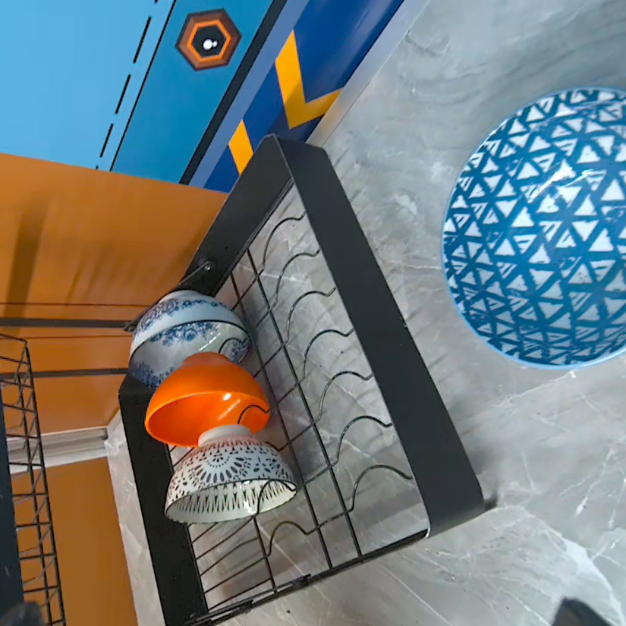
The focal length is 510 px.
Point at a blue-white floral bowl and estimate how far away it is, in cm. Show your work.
Position in the image: (187, 326)
Edge pixels: (131, 349), (237, 317)
Size in the image = √((237 - 131)² + (349 - 317)²) = 111 px
True size ≈ 9.8 cm
Distance from the camera = focal length · true size / size in the image = 510 · 9.8 / 111 = 45.0 cm
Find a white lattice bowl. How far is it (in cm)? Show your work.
Position in the image: (212, 478)
Edge pixels: (171, 480), (286, 466)
Size in the image = √((286 - 171)² + (480 - 466)²) = 116 px
True size ≈ 9.3 cm
Distance from the camera = focal length · true size / size in the image = 510 · 9.3 / 116 = 40.9 cm
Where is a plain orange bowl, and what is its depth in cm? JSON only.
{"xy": [217, 396], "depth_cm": 47.7}
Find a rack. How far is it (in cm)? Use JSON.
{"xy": [363, 434], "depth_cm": 40.6}
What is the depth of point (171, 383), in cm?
44.6
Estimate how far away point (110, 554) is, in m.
0.879
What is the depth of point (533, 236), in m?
0.282
